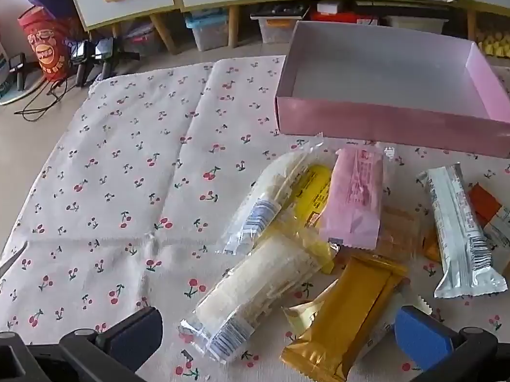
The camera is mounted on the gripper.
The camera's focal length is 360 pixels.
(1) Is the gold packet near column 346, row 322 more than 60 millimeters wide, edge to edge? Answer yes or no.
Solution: no
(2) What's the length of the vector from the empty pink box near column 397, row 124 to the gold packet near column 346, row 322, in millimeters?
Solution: 201 millimeters
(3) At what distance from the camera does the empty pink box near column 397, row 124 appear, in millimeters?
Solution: 318 millimeters
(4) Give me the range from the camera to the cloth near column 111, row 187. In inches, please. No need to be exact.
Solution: 14 inches
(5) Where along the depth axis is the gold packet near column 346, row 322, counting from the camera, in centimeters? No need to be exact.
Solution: 21 centimeters
